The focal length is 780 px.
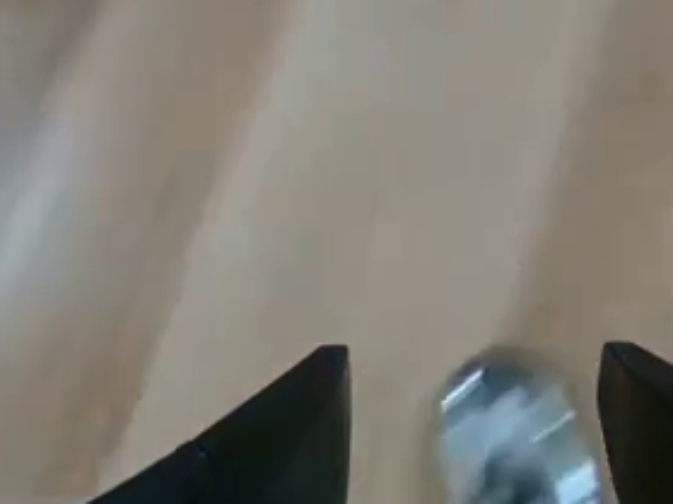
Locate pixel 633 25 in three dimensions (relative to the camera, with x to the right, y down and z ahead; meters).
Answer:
(0.096, -0.073, 0.243)

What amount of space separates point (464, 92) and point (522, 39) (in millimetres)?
27

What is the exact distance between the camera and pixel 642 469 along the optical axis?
8.8 cm

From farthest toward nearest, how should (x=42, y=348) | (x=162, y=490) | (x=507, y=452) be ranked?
(x=507, y=452) > (x=42, y=348) > (x=162, y=490)

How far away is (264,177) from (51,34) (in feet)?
0.211

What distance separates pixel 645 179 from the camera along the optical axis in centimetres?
23.8

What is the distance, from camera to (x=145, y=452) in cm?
20.1

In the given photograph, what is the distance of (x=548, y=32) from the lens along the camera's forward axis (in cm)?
23.7

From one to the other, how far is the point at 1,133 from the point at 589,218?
16.4 centimetres

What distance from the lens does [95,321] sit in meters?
0.202

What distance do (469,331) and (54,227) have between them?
4.46 inches

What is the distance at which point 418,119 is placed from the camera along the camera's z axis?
0.225m

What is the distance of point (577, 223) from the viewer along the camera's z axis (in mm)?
232

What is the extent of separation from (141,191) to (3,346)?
0.163ft

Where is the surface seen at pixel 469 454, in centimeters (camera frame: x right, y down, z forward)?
(3.8, 5.7, 21.8)

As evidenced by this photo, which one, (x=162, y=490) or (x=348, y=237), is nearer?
(x=162, y=490)

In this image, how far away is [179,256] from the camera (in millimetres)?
208

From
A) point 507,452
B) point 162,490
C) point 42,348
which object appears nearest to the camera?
point 162,490

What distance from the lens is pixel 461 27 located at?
0.231m

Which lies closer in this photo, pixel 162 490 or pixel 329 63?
pixel 162 490

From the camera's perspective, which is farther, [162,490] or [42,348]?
[42,348]

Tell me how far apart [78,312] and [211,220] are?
1.57 inches

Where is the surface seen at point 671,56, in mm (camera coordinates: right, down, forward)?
(110, -64, 245)
